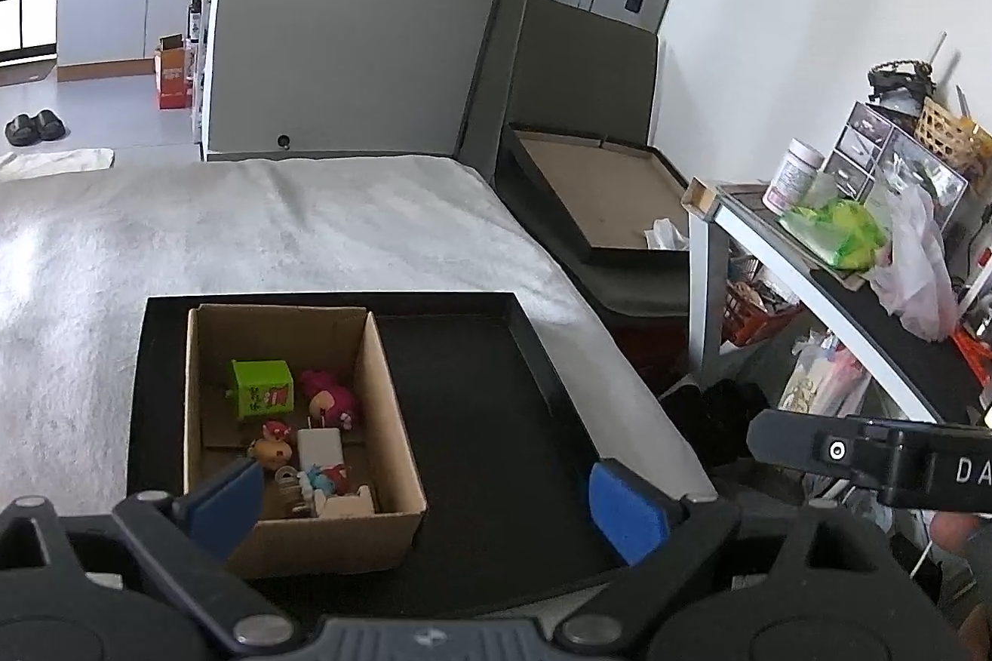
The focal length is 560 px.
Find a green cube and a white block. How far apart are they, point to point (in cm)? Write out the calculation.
Green cube: at (262, 385), depth ≈ 44.5 cm
White block: at (320, 450), depth ≈ 44.6 cm
Difference across the image ≈ 7.1 cm
Depth difference = 44.6 - 44.5 = 0.1 cm
Distance = √(difference across the image² + depth difference²) = √(7.1² + 0.1²) = 7.1 cm
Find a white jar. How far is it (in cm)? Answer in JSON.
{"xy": [793, 178], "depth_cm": 53.5}
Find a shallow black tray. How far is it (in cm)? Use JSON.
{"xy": [496, 433], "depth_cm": 54.1}
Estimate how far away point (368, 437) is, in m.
0.47
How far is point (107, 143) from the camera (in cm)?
180.8
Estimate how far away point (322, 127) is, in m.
1.83
